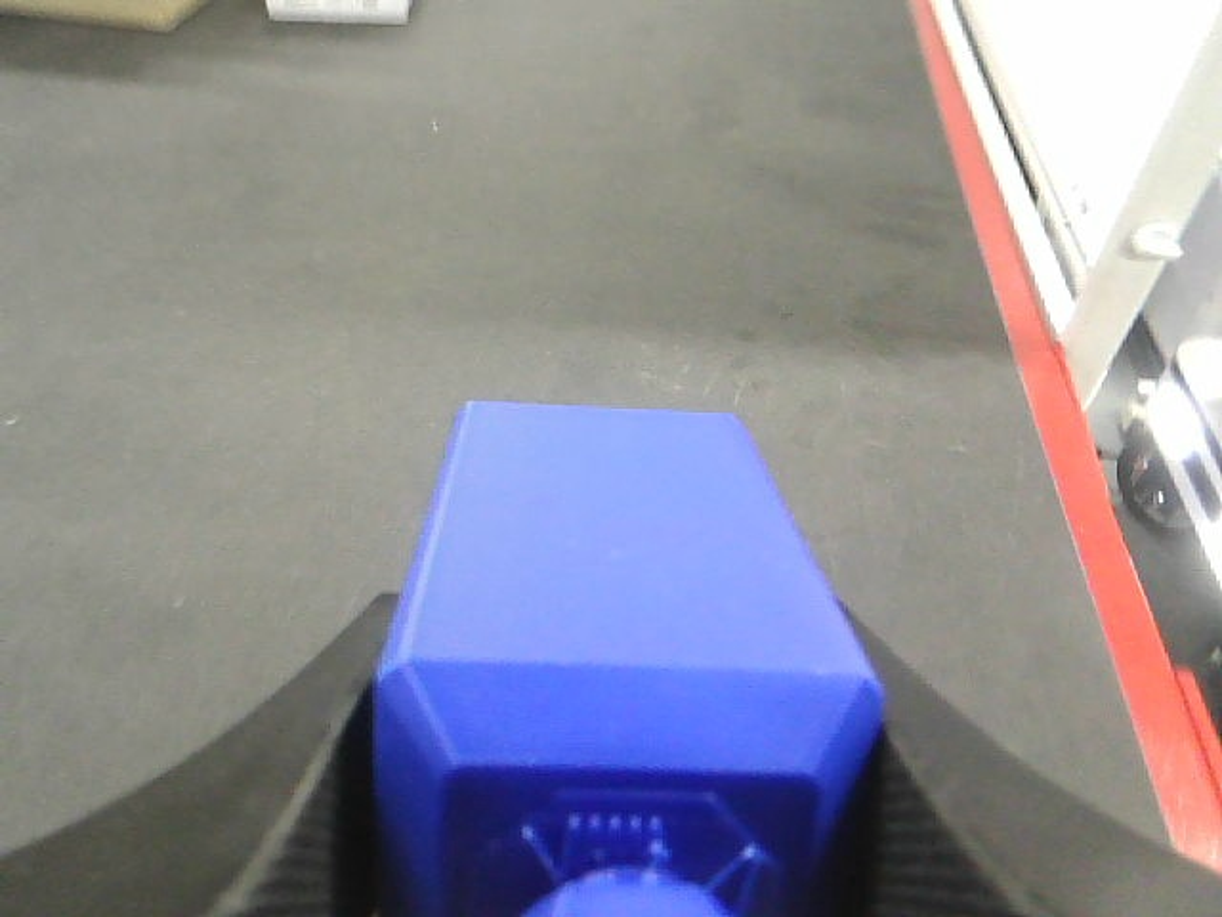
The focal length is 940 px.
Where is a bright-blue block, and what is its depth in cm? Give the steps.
Location: (625, 679)
Opposite edges: (382, 660), (865, 660)
Size in pixels = 865 − 382 = 483 px
True size ≈ 4.7 cm
Depth = focal length × true size ÷ size in pixels = 940 × 4.7 ÷ 483 = 9.1 cm
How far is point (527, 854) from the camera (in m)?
0.084
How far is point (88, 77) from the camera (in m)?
0.875
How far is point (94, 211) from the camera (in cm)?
72.1
